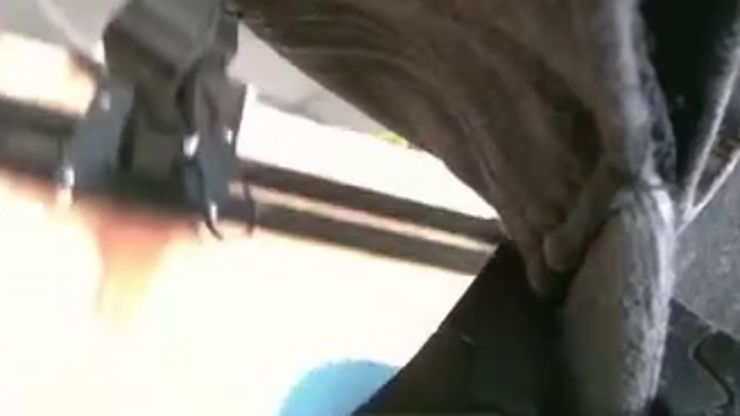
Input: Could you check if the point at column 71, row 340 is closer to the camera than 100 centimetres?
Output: Yes.
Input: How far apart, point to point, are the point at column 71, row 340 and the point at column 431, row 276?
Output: 30.0 centimetres.
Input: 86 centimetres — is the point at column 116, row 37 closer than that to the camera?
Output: Yes.
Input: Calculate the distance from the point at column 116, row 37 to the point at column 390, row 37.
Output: 50.1 centimetres.
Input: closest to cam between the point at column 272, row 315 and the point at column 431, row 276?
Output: The point at column 272, row 315.
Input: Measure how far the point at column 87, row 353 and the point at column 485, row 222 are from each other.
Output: 39.8 centimetres.
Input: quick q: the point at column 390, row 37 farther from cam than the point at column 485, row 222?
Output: No.
